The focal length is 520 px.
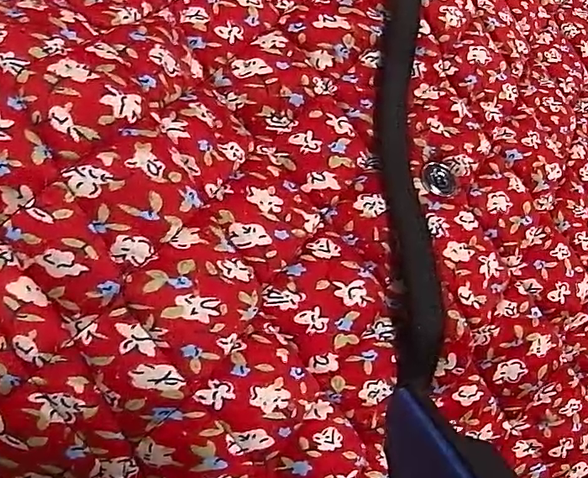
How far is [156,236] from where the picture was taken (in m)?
0.158

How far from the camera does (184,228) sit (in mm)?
163

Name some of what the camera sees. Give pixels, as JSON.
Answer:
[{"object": "red quilted floral jacket", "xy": [149, 146]}]

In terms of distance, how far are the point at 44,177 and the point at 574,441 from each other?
258 millimetres

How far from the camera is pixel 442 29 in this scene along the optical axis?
24.7 centimetres

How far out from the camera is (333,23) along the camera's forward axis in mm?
227

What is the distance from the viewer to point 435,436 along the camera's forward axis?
0.099 meters

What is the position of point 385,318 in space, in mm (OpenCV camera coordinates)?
(35, 30, 191)

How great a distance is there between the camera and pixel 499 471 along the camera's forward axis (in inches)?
3.36

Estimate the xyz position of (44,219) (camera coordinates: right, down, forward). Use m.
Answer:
(-0.076, -0.006, 0.146)

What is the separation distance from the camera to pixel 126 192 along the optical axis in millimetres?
157

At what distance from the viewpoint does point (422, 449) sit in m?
0.103
